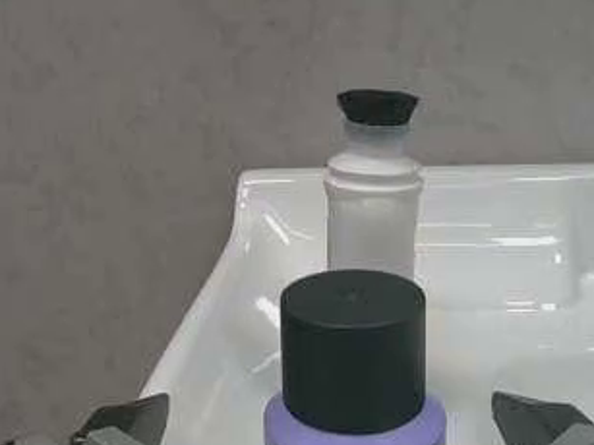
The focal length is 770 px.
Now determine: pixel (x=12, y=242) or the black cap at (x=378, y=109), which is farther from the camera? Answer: Pixel (x=12, y=242)
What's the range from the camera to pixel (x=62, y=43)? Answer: Roughly 20.1 inches
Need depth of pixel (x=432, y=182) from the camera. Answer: Roughly 19.3 inches
